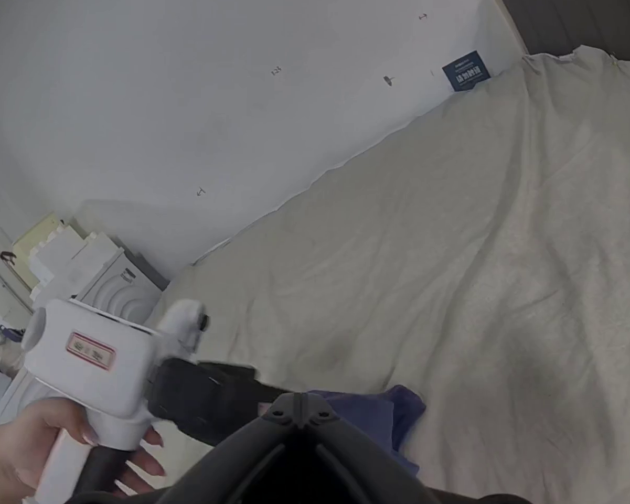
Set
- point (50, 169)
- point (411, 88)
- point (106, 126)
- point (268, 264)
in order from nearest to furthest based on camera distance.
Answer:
point (268, 264), point (411, 88), point (106, 126), point (50, 169)

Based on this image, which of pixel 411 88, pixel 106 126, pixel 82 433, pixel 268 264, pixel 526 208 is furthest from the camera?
pixel 106 126

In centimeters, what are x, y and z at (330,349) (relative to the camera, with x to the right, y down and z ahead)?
(2.3, 14.0, 41.4)

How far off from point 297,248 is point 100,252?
1.297 meters

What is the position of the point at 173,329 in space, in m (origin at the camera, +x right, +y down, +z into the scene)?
(-0.103, 0.056, 0.196)

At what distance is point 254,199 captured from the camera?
1366 mm

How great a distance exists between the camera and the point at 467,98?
0.847 meters

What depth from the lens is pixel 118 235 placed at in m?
1.551

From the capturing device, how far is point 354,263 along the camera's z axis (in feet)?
1.776

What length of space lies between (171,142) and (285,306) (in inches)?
43.30

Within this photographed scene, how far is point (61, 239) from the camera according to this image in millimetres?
1175

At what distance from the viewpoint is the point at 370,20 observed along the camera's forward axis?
2.993 ft

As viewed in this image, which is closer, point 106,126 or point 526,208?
point 526,208

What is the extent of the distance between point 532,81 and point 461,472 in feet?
2.980

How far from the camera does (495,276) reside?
1.051 feet

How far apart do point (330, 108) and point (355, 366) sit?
1052 millimetres

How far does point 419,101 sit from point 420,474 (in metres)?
1.223

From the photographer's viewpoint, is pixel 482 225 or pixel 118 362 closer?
pixel 118 362

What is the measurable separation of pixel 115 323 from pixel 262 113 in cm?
117.2

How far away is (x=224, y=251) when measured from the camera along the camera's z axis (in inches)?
46.96

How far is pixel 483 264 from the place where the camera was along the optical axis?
1.132ft

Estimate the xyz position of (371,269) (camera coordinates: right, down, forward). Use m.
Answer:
(0.096, 0.029, 0.495)

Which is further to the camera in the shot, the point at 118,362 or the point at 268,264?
the point at 268,264
